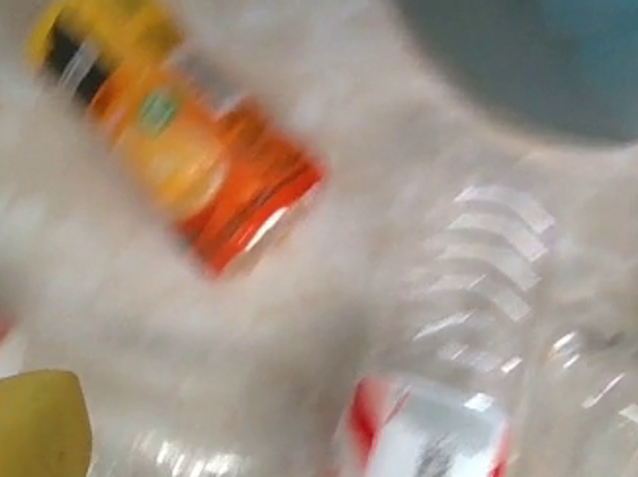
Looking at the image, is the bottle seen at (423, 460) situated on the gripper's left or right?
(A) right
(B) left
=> A
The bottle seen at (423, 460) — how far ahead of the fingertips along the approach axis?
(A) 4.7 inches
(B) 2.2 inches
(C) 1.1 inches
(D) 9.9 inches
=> A
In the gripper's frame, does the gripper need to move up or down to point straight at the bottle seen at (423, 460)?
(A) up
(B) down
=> B
